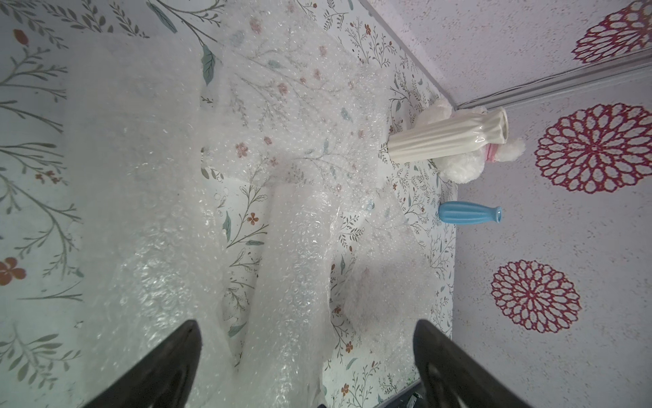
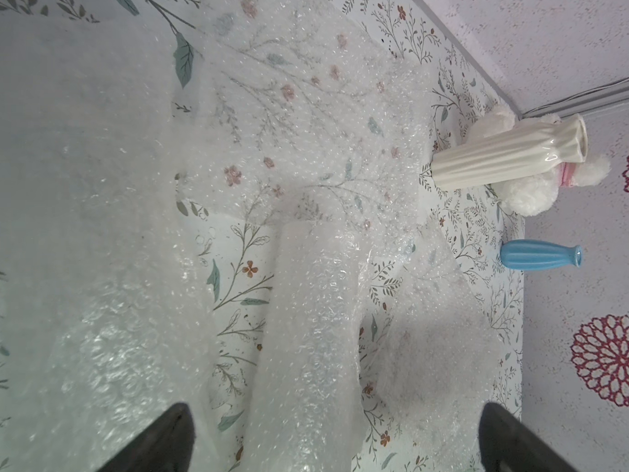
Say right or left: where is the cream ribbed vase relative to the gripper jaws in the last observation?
right
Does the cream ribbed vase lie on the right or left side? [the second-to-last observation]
right
